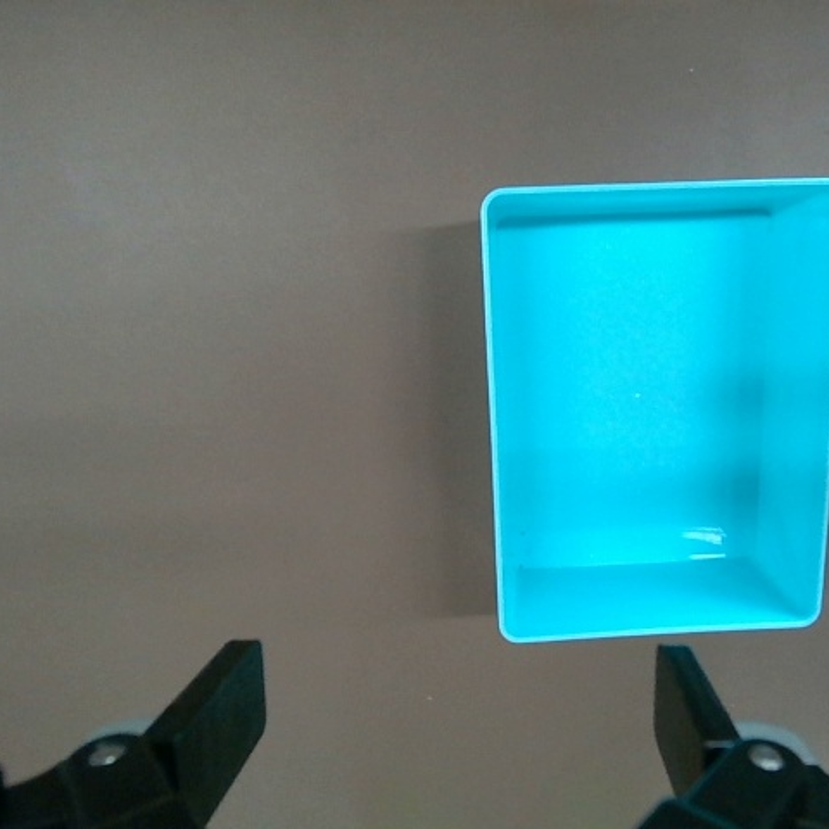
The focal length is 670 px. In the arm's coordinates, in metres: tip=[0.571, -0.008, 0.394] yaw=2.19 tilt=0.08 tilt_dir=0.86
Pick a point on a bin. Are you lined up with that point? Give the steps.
Bin: pixel (662, 405)
Where the gripper would land: (482, 397)
Gap right in the picture ≈ 0.148 m
Gap up in the picture ≈ -0.008 m
Picture right, in the arm's axes = (cos(yaw), sin(yaw)) = (cos(2.19), sin(2.19)) = (-0.580, 0.814)
Picture up, in the arm's axes = (-sin(yaw), cos(yaw)) = (-0.814, -0.580)
Move = gap right × picture right + gap up × picture up = 0.148 × (-0.580, 0.814) + (-0.008) × (-0.814, -0.580) = (-0.079, 0.125) m
Target = tip + move = (0.571, -0.008) + (-0.079, 0.125) = (0.492, 0.117) m
Length of the move = √((-0.079)² + 0.125²) = 0.148 m
Lined up (within 0.02 m)? 0.148 ≥ 0.02, so no
